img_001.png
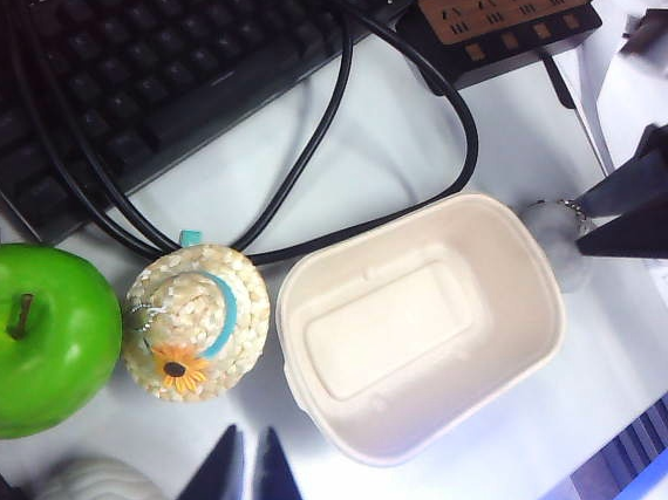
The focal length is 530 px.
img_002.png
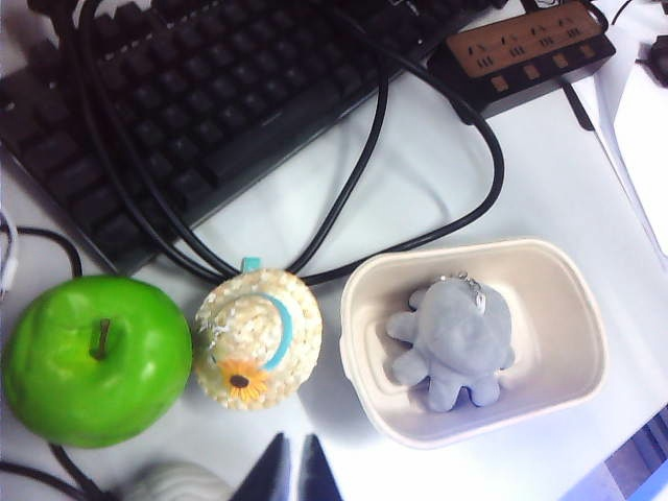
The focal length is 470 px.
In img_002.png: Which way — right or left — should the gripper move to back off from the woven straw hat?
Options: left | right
right

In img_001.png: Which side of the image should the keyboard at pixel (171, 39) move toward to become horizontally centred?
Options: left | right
right

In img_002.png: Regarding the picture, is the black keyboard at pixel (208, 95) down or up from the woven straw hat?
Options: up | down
up

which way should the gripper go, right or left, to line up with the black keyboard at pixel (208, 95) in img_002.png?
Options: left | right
left

